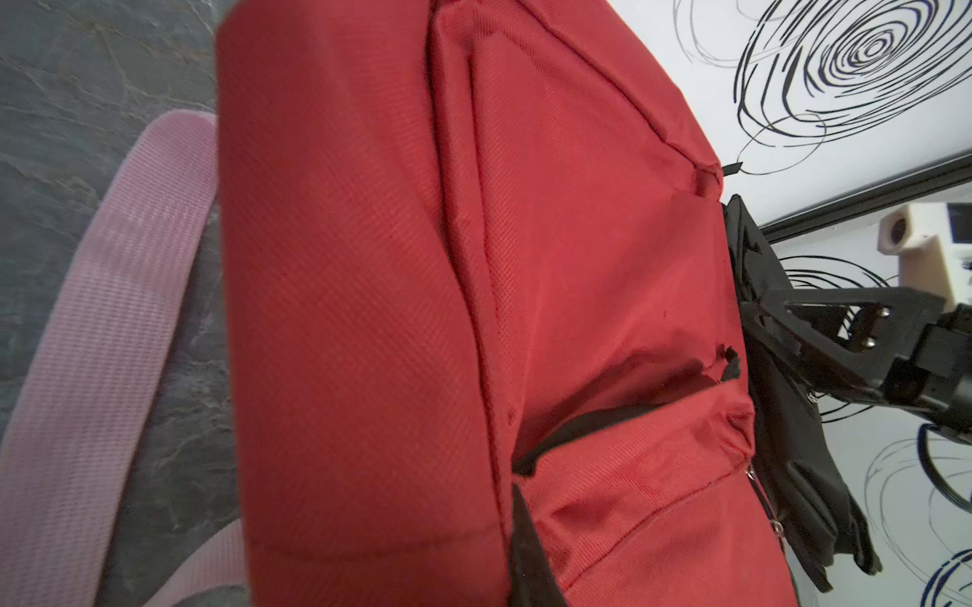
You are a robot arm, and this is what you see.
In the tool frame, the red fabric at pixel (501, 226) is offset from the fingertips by 0.005 m to the right, 0.065 m up and 0.028 m forward.
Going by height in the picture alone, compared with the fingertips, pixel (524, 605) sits lower.
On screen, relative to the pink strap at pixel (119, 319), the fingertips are lower.
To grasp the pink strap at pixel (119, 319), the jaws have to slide left.
